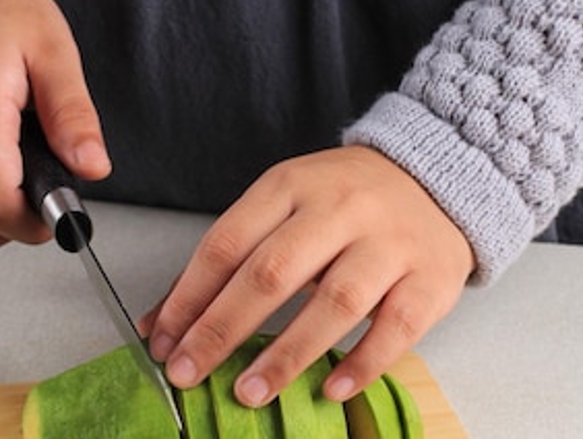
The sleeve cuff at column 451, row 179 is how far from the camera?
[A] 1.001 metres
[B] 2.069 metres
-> A
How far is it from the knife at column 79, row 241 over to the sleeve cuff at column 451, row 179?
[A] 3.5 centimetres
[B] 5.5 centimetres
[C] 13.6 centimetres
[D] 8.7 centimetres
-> C
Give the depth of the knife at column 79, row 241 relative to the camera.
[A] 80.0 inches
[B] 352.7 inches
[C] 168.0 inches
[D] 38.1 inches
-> D
